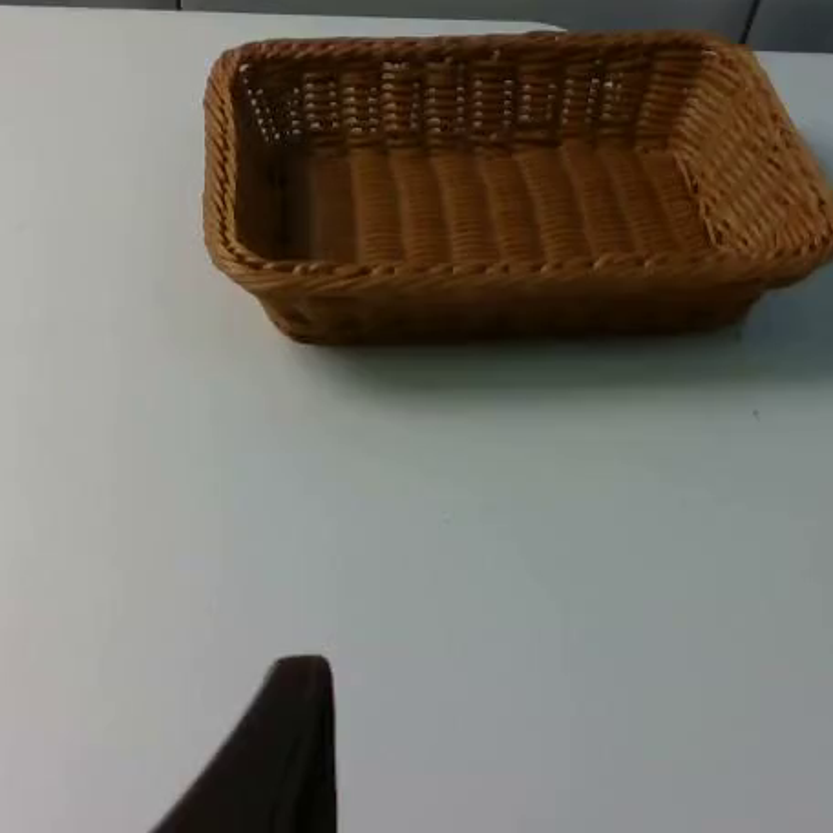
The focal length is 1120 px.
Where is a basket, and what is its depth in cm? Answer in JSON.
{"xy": [517, 183], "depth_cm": 64.4}
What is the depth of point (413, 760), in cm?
41.9
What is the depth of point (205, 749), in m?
0.419
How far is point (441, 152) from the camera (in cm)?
66.1
